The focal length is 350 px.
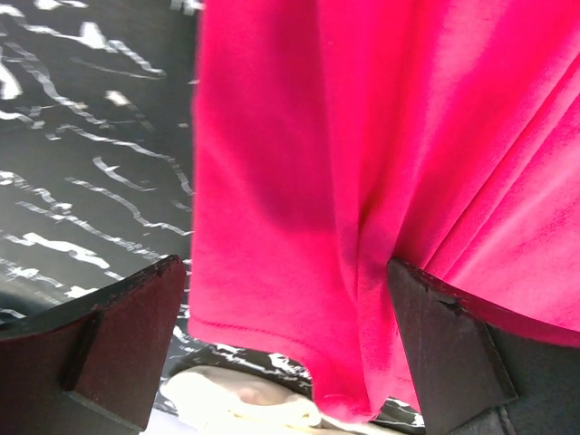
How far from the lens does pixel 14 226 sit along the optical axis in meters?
0.209

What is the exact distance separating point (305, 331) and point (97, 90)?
15.1cm

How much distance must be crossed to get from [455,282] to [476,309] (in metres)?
0.058

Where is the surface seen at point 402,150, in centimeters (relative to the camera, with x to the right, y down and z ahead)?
(3.5, -2.2, 11.2)

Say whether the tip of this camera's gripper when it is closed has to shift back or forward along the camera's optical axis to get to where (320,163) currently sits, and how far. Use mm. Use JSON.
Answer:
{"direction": "back", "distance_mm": 23}

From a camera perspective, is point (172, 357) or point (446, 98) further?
point (172, 357)

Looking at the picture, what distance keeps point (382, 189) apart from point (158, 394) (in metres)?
0.369

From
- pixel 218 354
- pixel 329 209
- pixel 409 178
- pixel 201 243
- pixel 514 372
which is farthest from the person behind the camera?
pixel 218 354

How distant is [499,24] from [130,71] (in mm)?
113

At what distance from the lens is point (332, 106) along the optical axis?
0.109 meters

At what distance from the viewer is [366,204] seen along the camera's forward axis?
0.129m

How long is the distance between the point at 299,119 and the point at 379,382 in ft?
0.481

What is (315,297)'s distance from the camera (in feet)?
0.570

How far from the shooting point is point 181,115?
0.423ft

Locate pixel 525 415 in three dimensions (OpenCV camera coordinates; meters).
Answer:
(0.044, 0.037, 0.066)

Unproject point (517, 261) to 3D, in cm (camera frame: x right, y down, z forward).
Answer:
(8.7, 1.6, 13.5)

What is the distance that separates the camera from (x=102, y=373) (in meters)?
0.085

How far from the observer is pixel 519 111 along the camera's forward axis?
9.7 centimetres

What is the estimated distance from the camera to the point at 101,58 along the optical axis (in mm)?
120

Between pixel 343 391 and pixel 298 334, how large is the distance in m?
0.050

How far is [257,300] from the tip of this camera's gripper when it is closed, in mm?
47

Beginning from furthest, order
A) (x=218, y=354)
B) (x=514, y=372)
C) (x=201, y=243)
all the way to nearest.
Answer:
(x=218, y=354) → (x=201, y=243) → (x=514, y=372)

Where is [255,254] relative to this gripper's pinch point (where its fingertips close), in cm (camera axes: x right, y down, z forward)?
(-1.5, -0.4, 1.5)

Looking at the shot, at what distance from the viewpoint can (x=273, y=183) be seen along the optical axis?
13.6 centimetres

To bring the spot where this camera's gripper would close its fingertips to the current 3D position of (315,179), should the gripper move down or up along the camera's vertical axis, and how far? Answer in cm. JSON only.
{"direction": "up", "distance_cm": 3.5}

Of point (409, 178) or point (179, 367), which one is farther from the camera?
point (179, 367)
